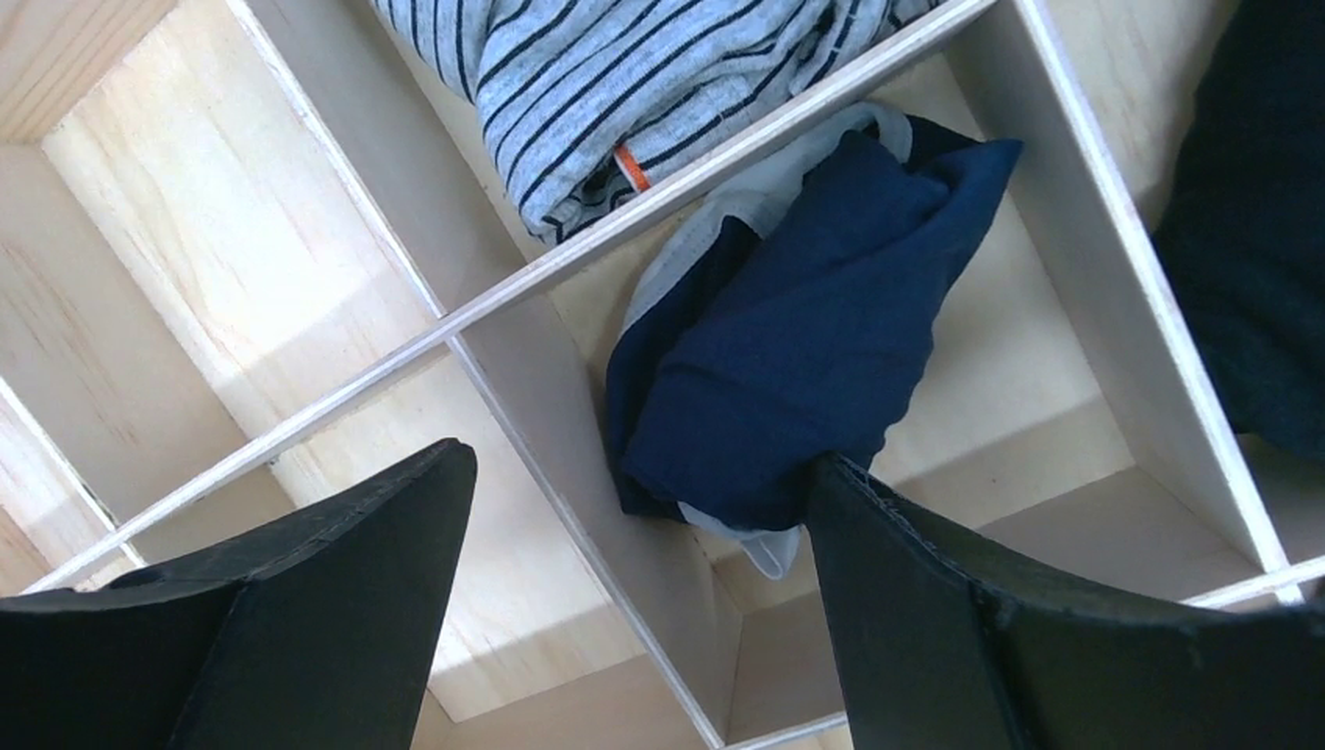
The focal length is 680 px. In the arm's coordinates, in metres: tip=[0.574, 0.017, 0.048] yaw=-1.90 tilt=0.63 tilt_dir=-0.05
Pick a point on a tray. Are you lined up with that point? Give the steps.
Tray: pixel (172, 266)
Going straight down, the gripper lands at: (635, 460)
Error right in the picture ≈ -0.144 m
Error up in the picture ≈ 0.037 m
Picture right, in the arm's axes = (cos(yaw), sin(yaw)) = (cos(-1.90), sin(-1.90)) = (-0.323, -0.946)
Picture up, in the arm's axes = (-sin(yaw), cos(yaw)) = (0.946, -0.323)
Move = error right · picture right + error up · picture up = -0.144 · (-0.323, -0.946) + 0.037 · (0.946, -0.323) = (0.082, 0.124) m
Goal = tip + move = (0.574, 0.017) + (0.082, 0.124) = (0.656, 0.141) m
Distance to move = √(0.082² + 0.124²) = 0.149 m
Lined up (within 0.02 m)? 0.149 ≥ 0.02, so no
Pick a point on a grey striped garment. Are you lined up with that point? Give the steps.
Grey striped garment: pixel (657, 78)
Going straight down, the gripper lands at: (635, 460)
Error right in the picture ≈ 0.007 m
Error up in the picture ≈ 0.075 m
Picture right, in the arm's axes = (cos(yaw), sin(yaw)) = (cos(-1.90), sin(-1.90)) = (-0.323, -0.946)
Picture up, in the arm's axes = (-sin(yaw), cos(yaw)) = (0.946, -0.323)
Move = error right · picture right + error up · picture up = 0.007 · (-0.323, -0.946) + 0.075 · (0.946, -0.323) = (0.069, -0.031) m
Goal = tip + move = (0.574, 0.017) + (0.069, -0.031) = (0.643, -0.014) m
Distance to move = √(0.069² + (-0.031)²) = 0.076 m
Lined up (within 0.02 m)? 0.076 ≥ 0.02, so no
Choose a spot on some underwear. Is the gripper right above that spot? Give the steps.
Underwear: pixel (797, 360)
Going straight down, the gripper lands at: (635, 460)
Error right in the picture ≈ 0.033 m
Error up in the picture ≈ 0.027 m
Picture right, in the arm's axes = (cos(yaw), sin(yaw)) = (cos(-1.90), sin(-1.90)) = (-0.323, -0.946)
Picture up, in the arm's axes = (-sin(yaw), cos(yaw)) = (0.946, -0.323)
Move = error right · picture right + error up · picture up = 0.033 · (-0.323, -0.946) + 0.027 · (0.946, -0.323) = (0.015, -0.040) m
Goal = tip + move = (0.574, 0.017) + (0.015, -0.040) = (0.589, -0.023) m
Distance to move = √(0.015² + (-0.040)²) = 0.043 m
Lined up (within 0.02 m)? 0.043 ≥ 0.02, so no
